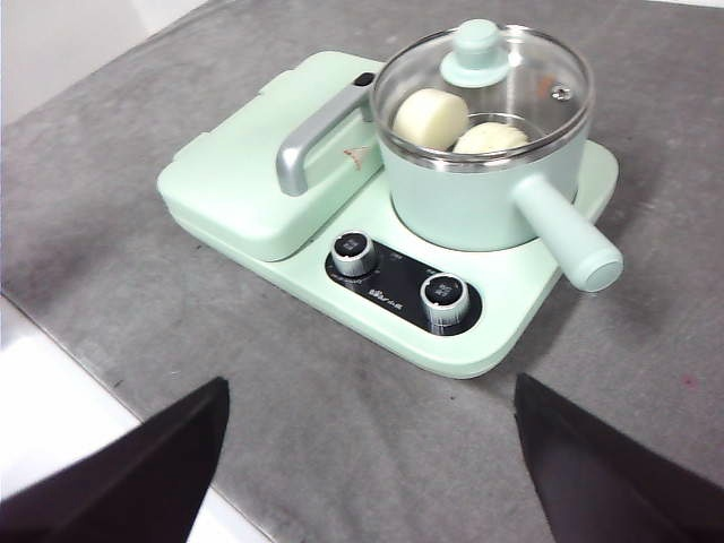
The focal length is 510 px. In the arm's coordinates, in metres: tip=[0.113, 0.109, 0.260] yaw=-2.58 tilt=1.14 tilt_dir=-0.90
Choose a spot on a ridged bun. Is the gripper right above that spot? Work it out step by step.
Ridged bun: at (492, 138)
Going straight down, the gripper lands: below the image
Error right in the image ~ 0.064 m
Error up in the image ~ 0.263 m
Image right, in the arm's axes = (cos(yaw), sin(yaw)) = (cos(-2.58), sin(-2.58)) = (-0.846, -0.533)
Image up, in the arm's axes = (-sin(yaw), cos(yaw)) = (0.533, -0.846)
Move = error right * image right + error up * image up = 0.064 * (-0.846, -0.533) + 0.263 * (0.533, -0.846) = (0.086, -0.257) m
New position = tip + move = (0.113, 0.109) + (0.086, -0.257) = (0.199, -0.148) m
Distance to move = sqrt(0.086**2 + (-0.257)**2) = 0.271 m
Lined up (within 0.02 m)? 0.271 >= 0.02, so no
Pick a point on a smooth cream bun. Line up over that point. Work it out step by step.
Smooth cream bun: at (430, 117)
Going straight down, the gripper lands: below the image
Error right in the image ~ 0.022 m
Error up in the image ~ 0.297 m
Image right, in the arm's axes = (cos(yaw), sin(yaw)) = (cos(-2.58), sin(-2.58)) = (-0.846, -0.533)
Image up, in the arm's axes = (-sin(yaw), cos(yaw)) = (0.533, -0.846)
Move = error right * image right + error up * image up = 0.022 * (-0.846, -0.533) + 0.297 * (0.533, -0.846) = (0.140, -0.263) m
New position = tip + move = (0.113, 0.109) + (0.140, -0.263) = (0.253, -0.154) m
Distance to move = sqrt(0.140**2 + (-0.263)**2) = 0.298 m
Lined up to begin with (within 0.02 m)? 0.298 >= 0.02, so no
